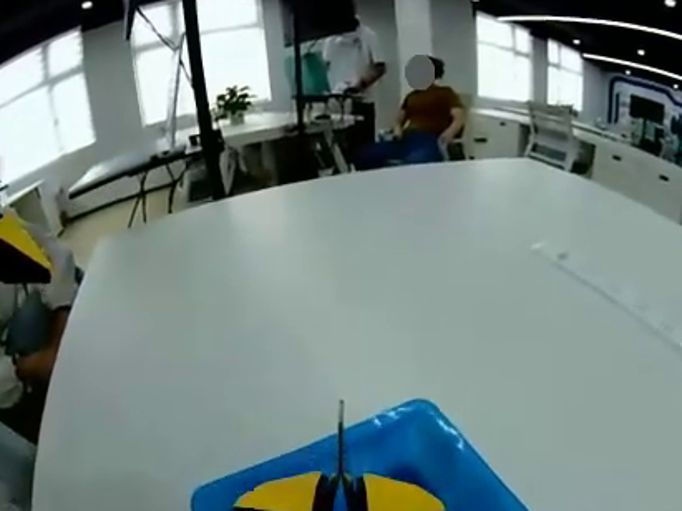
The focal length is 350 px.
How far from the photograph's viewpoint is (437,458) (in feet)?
0.48

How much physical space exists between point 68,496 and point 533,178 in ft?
3.16

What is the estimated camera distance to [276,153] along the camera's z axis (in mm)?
2625

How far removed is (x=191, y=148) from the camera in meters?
0.71

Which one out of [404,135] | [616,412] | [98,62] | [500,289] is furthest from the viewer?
[98,62]

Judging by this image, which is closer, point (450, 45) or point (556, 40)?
point (450, 45)

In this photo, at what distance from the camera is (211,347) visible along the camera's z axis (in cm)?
27.7

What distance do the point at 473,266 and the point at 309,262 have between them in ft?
0.62

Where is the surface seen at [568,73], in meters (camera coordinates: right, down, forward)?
(3.920, -3.364, 4.613)

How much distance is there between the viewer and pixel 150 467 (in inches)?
6.74

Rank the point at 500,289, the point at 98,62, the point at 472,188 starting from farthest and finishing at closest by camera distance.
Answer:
the point at 98,62 → the point at 472,188 → the point at 500,289

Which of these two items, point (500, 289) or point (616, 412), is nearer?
point (616, 412)

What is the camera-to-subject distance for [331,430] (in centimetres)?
20.2

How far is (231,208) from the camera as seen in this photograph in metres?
0.61

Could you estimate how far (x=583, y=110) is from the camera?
4.92m

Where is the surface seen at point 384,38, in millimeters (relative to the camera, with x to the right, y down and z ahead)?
(560, -2884, 3975)

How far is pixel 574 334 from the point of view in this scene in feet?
0.87

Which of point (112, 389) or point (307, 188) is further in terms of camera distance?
point (307, 188)

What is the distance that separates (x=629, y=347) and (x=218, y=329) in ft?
1.28

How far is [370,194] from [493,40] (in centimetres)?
505.5

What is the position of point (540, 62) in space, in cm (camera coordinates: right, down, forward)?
(317.1, -327.3, 440.7)

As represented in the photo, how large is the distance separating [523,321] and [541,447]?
0.449 feet

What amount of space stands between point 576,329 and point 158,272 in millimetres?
478
